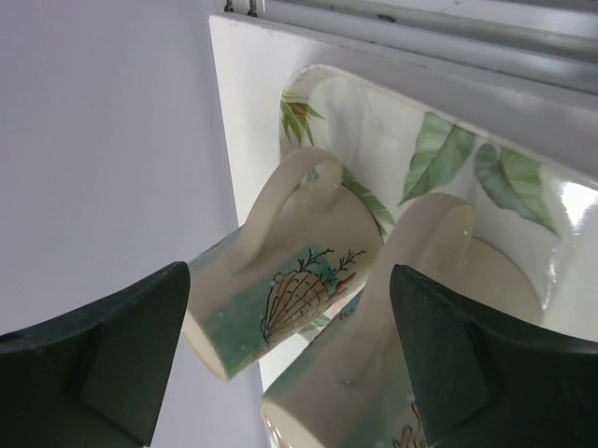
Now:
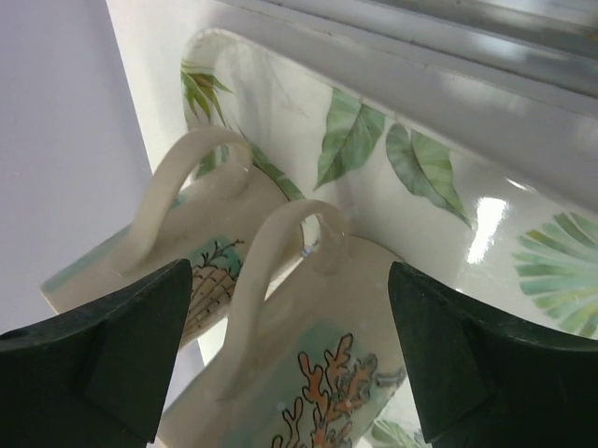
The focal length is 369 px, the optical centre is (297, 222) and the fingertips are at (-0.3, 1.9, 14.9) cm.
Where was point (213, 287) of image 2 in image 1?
[307, 291]
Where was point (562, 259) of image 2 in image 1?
out of view
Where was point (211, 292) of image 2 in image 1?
[305, 295]
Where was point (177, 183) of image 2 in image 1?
[287, 192]
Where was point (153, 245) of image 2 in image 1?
[259, 250]
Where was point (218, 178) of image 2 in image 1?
[310, 193]
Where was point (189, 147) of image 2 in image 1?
[295, 163]
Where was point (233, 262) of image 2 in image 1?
[324, 269]
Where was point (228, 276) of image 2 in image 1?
[319, 281]
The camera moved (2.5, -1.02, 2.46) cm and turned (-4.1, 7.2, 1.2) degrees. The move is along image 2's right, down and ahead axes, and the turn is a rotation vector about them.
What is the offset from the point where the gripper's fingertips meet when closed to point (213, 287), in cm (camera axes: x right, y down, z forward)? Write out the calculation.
Same point in image 1: (307, 291)
Lens distortion: small
Without the rotation = (307, 291) rotated by (4.1, -7.2, -1.2) degrees = (262, 264)
Shift in x = 262 − 213 = 49 px
Pixels from centre = 262 − 297 = -35 px
Depth = (focal length × move right − pixels from centre × move ahead) ÷ shift = (369 × 2.5 − (-35) × 2.46) ÷ 49 = (922.5 − (-86.1)) ÷ 49 = 1008.6 ÷ 49 = 20.6 cm
Right of the camera = (x − centre x) × depth ÷ focal length = (213 − 297) × 20.6 ÷ 369 = -4.7 cm
Down from the camera = (y − centre y) × depth ÷ focal length = (287 − 222) × 20.6 ÷ 369 = 3.6 cm
Offset = (right, down, depth) − fingertips = (-4.7, 3.6, 20.6) − (-0.3, 1.9, 14.9) = (-4.4, 1.7, 5.7) cm
Would the fingertips close on that exact spot? no
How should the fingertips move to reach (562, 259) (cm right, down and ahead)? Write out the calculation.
Same point in image 1: out of view, so can't triangulate
Depth ≈ 14.7 cm
Right of the camera ≈ 10.8 cm
Down from the camera ≈ 1.5 cm
Offset = (right, down, depth) − fingertips = (10.8, 1.5, 14.7) − (-0.3, 1.9, 14.9) = (11.1, -0.4, -0.2) cm
Would the fingertips close on that exact spot? no
